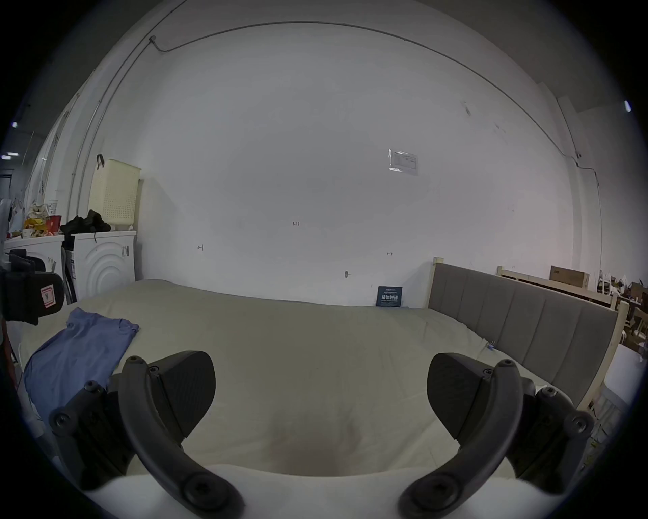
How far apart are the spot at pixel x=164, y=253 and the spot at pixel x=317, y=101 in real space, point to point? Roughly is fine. 156 centimeters
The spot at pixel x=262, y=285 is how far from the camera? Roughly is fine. 117 centimeters
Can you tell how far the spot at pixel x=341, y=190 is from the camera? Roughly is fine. 114 centimeters
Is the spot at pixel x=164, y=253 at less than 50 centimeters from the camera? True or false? False
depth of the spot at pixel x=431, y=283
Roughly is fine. 116 centimeters
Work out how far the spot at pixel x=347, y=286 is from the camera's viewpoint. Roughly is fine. 120 centimeters
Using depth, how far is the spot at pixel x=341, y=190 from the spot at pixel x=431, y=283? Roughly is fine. 85 centimeters
